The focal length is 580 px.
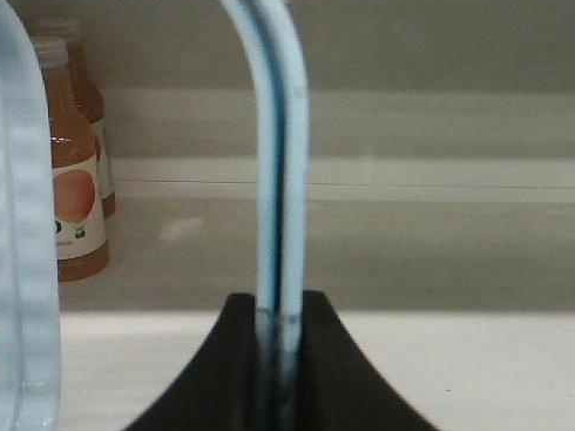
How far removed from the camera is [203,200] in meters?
0.648

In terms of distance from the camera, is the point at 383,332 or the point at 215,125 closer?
the point at 383,332

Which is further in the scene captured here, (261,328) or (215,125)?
(215,125)

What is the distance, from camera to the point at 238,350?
0.298 ft

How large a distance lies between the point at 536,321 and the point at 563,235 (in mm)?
149

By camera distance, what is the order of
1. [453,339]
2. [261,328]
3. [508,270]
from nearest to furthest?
[261,328], [453,339], [508,270]

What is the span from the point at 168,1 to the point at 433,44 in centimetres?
26.0

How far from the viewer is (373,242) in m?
0.572

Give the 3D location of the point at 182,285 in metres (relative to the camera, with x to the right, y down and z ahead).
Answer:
(-0.091, 0.061, 0.506)

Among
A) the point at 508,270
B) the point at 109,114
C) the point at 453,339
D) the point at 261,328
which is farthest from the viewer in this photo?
the point at 109,114

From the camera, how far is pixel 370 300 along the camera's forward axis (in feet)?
1.622

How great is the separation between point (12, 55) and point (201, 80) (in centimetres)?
36.9

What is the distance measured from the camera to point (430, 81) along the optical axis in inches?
23.57

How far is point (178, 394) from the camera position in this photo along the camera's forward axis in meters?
0.080

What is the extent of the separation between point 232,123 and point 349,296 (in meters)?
0.240

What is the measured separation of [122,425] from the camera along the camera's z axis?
382mm

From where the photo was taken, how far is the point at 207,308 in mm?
485

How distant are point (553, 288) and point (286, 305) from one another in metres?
0.474

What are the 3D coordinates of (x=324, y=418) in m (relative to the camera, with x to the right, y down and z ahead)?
(0.005, 0.026, 0.075)

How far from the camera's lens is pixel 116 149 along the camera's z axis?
24.37 inches

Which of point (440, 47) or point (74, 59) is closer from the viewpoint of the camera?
point (74, 59)

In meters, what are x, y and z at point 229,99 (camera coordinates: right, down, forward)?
(-0.062, -0.124, 0.611)

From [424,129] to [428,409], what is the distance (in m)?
0.323
